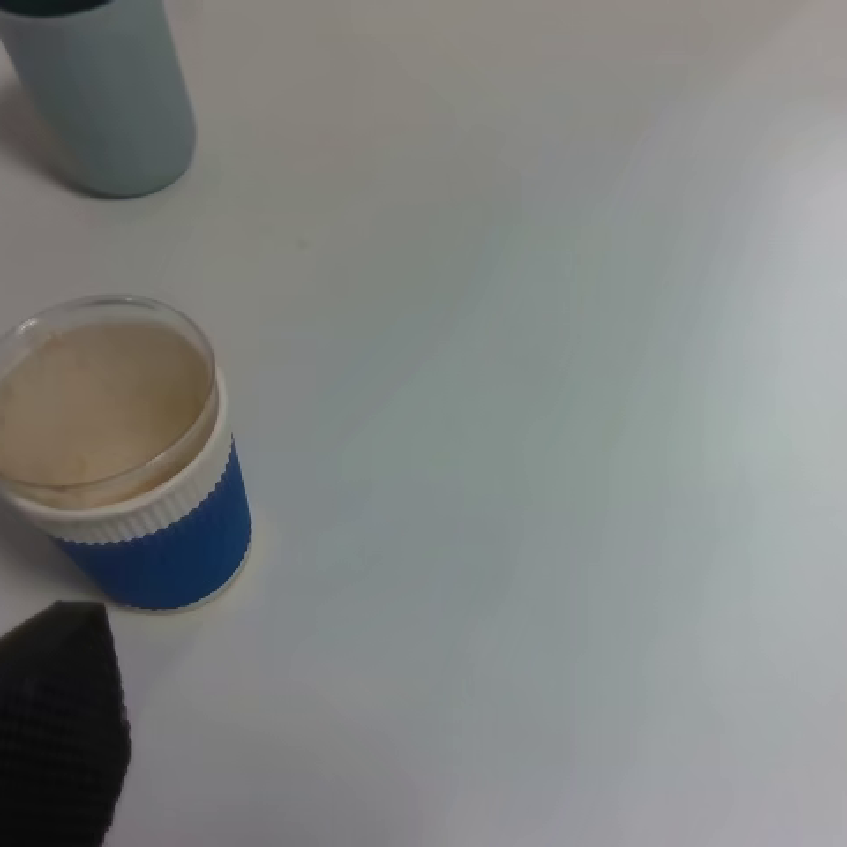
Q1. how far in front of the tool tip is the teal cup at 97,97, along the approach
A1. about 37.9 centimetres

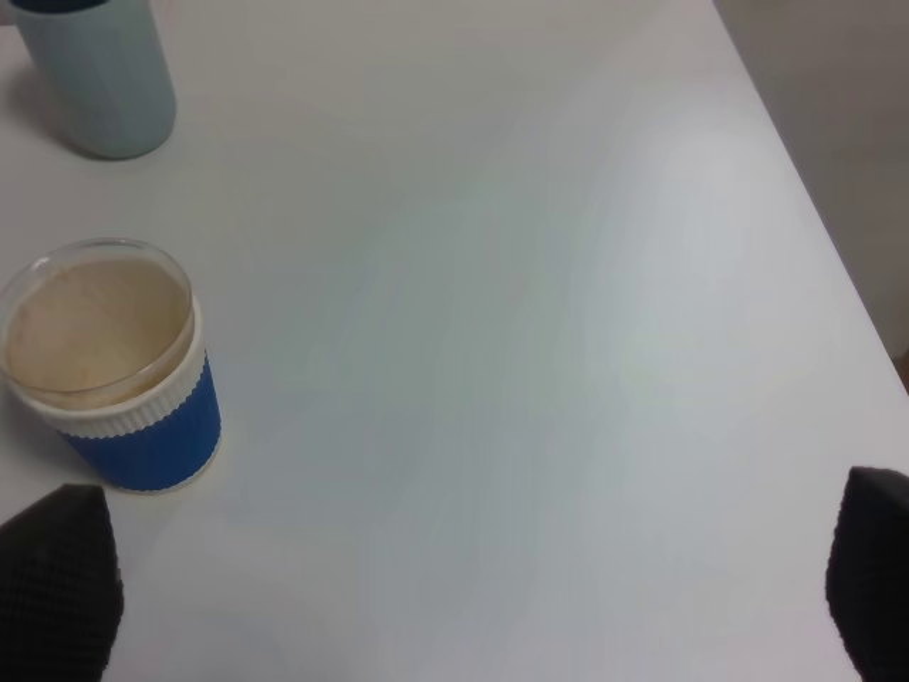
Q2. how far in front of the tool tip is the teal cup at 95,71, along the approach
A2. about 37.7 centimetres

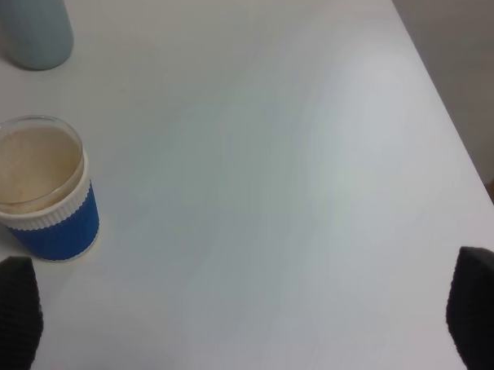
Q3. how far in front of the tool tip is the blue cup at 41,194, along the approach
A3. about 19.0 centimetres

